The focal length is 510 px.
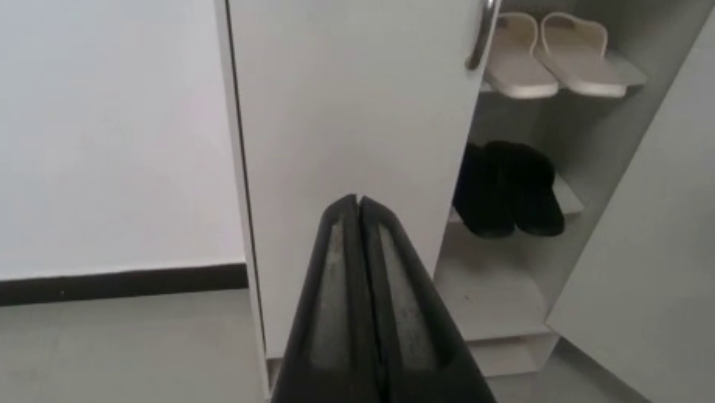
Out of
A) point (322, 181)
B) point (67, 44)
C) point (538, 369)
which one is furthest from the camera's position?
point (538, 369)

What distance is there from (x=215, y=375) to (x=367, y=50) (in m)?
0.647

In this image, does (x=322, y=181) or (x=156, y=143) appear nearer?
(x=322, y=181)

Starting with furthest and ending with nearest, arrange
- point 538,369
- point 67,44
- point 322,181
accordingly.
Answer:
point 538,369 → point 67,44 → point 322,181

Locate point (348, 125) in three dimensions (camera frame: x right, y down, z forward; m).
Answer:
(-0.009, -0.074, 0.505)

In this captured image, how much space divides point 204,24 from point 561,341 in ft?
2.740

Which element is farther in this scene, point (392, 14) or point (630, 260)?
point (630, 260)

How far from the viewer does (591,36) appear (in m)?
0.632

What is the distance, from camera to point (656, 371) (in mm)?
717

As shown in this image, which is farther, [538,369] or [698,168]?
[538,369]

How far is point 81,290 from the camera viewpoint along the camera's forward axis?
92.5 centimetres

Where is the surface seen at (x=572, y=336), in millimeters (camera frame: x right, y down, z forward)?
(333, 211, 804)

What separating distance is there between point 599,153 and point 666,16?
0.184 m

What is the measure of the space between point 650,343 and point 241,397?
624 millimetres

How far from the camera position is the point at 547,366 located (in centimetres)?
94.2

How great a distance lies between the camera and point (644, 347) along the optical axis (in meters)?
0.718

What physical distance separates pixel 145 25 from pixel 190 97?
11.4 cm

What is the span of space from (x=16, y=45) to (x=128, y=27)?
15.1 cm

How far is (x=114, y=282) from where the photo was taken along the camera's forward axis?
0.929 metres

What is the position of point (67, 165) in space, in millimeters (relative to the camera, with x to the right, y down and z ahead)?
(-456, -57, 773)

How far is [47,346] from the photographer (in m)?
0.870

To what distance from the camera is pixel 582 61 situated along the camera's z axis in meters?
0.608

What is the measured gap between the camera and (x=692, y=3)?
1.841 feet
